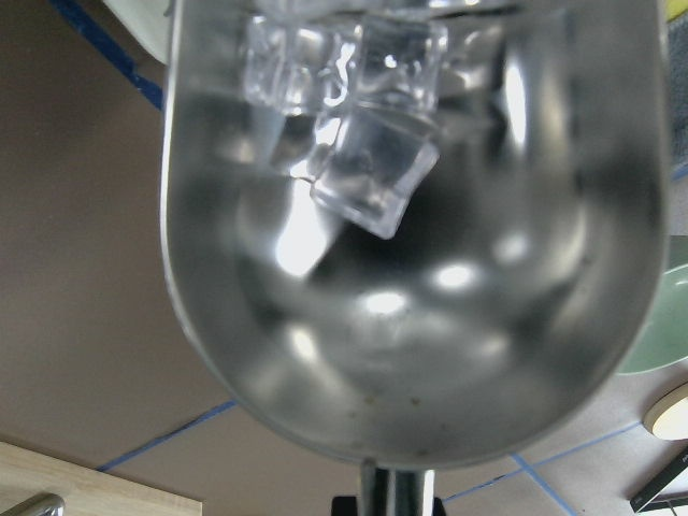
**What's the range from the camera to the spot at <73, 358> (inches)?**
Close to 15.3 inches.

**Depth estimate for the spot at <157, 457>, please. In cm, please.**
That's 50.6 centimetres.

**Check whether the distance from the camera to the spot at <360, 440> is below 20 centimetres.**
Yes.

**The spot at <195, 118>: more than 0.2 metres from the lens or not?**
No.

